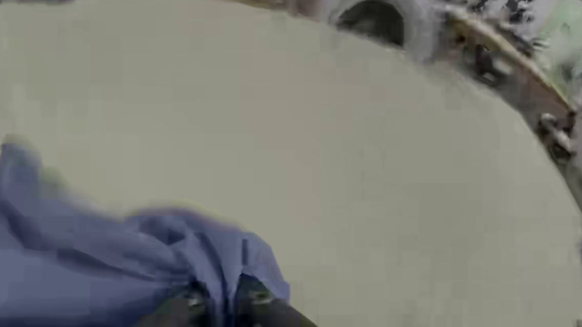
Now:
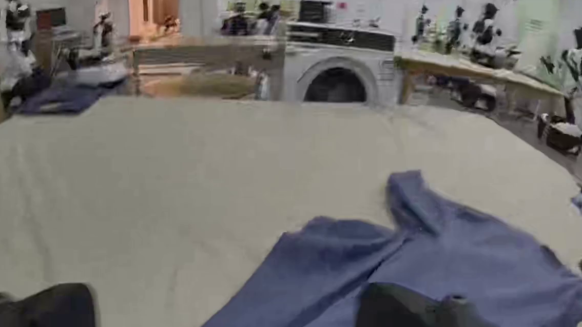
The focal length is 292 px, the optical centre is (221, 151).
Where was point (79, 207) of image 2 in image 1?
[65, 176]
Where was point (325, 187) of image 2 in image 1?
[403, 180]
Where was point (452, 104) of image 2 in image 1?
[466, 68]
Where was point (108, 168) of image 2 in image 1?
[110, 98]
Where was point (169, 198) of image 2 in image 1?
[211, 173]
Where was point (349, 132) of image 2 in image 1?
[411, 94]
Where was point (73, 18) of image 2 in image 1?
out of view
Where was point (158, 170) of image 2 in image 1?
[188, 113]
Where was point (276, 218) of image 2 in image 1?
[358, 228]
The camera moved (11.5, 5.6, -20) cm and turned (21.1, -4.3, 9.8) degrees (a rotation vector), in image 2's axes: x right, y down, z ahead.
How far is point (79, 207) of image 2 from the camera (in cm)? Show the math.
In image 1: (65, 176)
Lens distortion: too large to triangulate
Estimated depth ≈ 45.7 cm
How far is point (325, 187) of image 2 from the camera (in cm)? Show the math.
In image 1: (403, 180)
Lens distortion: too large to triangulate
Estimated depth ≈ 52.5 cm
